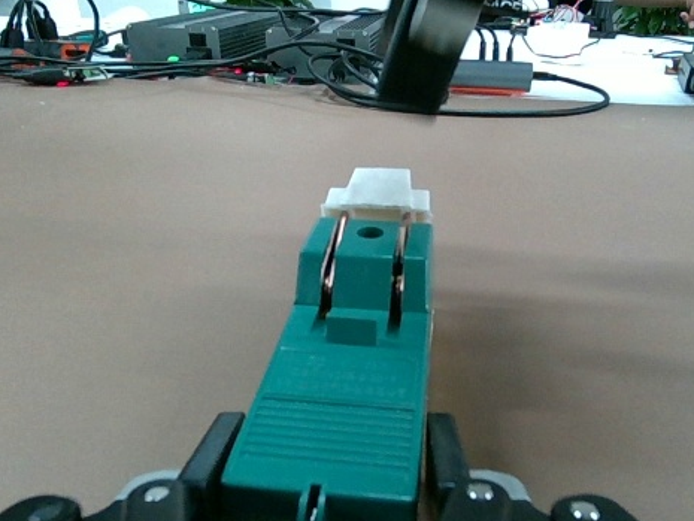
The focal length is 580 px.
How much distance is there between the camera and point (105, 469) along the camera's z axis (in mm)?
168

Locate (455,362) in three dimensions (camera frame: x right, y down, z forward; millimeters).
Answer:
(39, 36, 206)

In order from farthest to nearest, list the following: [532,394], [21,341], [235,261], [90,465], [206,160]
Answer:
[206,160], [235,261], [21,341], [532,394], [90,465]

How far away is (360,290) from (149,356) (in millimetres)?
87

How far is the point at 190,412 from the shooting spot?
18.7cm

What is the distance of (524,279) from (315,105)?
35.0 centimetres

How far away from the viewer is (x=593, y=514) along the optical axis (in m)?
0.104

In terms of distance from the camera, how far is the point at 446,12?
0.163 metres

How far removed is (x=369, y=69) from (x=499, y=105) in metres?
0.153

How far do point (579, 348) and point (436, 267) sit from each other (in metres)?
0.078

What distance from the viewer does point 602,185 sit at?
35.6 cm

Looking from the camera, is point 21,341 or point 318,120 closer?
point 21,341

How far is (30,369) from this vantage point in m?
0.208

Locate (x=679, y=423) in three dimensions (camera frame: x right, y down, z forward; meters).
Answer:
(0.105, 0.051, 0.175)

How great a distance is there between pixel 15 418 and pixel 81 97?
0.478 meters

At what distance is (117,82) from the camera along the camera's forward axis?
0.644m

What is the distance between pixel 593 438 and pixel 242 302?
0.471 ft

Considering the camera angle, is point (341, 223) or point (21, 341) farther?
point (21, 341)

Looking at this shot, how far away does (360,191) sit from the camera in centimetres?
21.1

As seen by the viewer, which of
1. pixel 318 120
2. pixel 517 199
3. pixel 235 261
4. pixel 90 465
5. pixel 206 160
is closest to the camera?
pixel 90 465

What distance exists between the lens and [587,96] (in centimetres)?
57.9

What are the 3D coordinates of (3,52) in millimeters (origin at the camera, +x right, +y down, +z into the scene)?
(-405, -246, 702)
